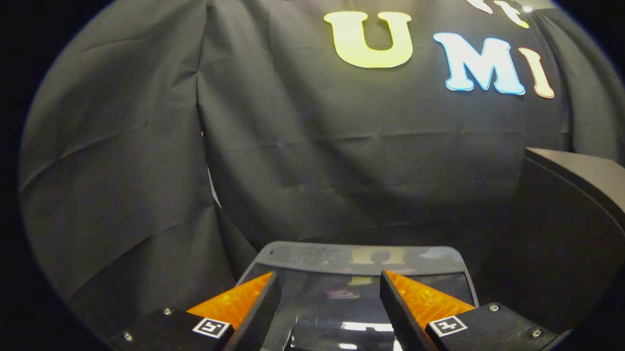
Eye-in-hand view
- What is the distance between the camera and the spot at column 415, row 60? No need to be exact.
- Depth: 60 centimetres.
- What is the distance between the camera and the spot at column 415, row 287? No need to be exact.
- Depth: 11 centimetres.
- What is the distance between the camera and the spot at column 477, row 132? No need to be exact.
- Depth: 60 centimetres.
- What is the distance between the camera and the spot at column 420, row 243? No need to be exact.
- Depth: 76 centimetres.
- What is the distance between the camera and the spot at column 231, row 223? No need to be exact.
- Depth: 76 centimetres.
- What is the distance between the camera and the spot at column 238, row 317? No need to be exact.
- Depth: 8 centimetres.
